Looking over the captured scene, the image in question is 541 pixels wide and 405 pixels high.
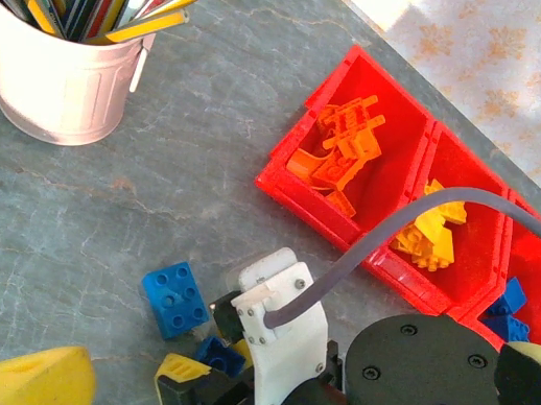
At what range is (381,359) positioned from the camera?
14.8 cm

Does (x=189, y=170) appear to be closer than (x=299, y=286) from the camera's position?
No

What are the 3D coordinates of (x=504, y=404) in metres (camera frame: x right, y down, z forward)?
(0.052, 0.045, 0.088)

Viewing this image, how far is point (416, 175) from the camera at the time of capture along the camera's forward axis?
38.8cm

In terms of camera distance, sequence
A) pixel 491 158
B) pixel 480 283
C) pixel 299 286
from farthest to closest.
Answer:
pixel 491 158
pixel 480 283
pixel 299 286

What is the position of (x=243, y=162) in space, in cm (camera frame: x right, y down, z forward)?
(-2.5, -3.8, 39.7)

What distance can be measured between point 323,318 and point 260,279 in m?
0.042

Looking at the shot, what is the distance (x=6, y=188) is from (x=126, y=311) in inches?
4.74

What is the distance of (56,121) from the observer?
0.296 m

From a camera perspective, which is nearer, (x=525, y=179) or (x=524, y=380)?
(x=524, y=380)

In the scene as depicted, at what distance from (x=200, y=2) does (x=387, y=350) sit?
0.423 metres

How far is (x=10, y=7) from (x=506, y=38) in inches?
22.84

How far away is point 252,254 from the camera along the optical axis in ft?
1.190

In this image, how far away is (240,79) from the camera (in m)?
0.435

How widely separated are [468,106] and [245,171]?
1.407 feet

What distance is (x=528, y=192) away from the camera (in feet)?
2.079

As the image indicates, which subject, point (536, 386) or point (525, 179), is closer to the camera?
point (536, 386)

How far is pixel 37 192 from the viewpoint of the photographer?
301 mm

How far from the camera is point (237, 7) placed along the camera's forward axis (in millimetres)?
476

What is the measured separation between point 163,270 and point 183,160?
0.109 metres

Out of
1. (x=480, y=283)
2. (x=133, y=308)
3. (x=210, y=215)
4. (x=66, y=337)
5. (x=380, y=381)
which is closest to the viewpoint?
(x=380, y=381)

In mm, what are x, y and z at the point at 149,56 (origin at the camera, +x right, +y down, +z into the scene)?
(-113, -137, 393)

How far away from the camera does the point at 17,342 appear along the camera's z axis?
0.261m
